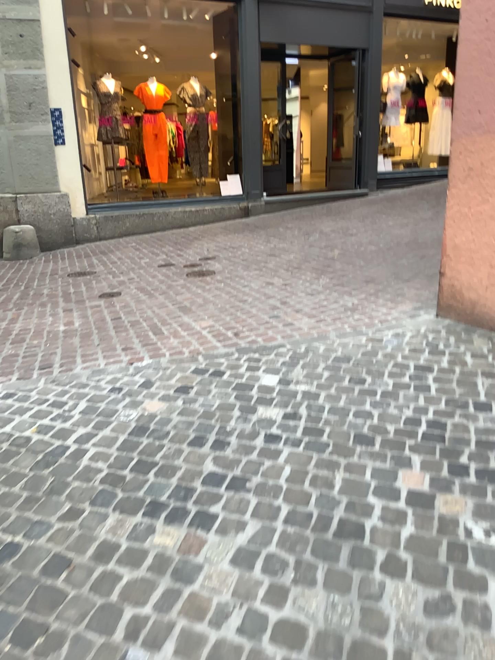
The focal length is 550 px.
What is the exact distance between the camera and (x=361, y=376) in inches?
109

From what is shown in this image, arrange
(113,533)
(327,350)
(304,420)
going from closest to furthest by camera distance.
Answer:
(113,533) → (304,420) → (327,350)

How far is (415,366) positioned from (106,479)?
5.33 feet

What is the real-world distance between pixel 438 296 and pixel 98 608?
9.10 feet

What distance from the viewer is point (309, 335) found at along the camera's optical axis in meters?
3.31

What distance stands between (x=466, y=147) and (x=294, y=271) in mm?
1957

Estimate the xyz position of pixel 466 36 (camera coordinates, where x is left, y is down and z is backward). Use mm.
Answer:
(-1215, -1581, -3010)

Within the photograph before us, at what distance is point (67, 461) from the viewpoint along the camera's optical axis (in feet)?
7.36

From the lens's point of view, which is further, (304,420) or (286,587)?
(304,420)

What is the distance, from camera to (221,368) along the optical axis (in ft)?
9.64

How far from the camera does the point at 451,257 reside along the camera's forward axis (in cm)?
335

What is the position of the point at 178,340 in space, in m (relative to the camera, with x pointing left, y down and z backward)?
(0.42, 0.11, -3.38)

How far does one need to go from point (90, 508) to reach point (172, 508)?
306mm

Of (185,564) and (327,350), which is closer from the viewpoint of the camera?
(185,564)

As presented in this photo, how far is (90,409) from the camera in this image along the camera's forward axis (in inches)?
103

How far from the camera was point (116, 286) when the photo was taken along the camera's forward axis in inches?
192

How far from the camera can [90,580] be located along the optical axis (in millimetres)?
1698

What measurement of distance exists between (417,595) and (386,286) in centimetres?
285

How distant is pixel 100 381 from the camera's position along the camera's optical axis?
9.47ft

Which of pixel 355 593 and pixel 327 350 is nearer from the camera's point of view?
pixel 355 593

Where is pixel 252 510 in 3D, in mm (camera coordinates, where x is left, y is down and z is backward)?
(-22, 658, -1914)

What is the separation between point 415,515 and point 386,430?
0.51 metres

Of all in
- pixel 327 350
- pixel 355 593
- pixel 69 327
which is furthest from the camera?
pixel 69 327
